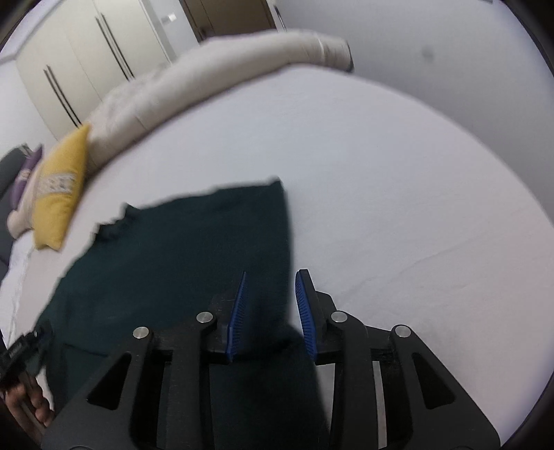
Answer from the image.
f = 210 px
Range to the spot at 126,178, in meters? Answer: 0.45 m
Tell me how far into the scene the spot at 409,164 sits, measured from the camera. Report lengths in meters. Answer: 0.20 m
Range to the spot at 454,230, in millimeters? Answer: 143 mm
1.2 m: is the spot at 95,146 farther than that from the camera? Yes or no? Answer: no
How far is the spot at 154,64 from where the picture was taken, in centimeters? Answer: 145 cm
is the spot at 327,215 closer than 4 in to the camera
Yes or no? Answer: no
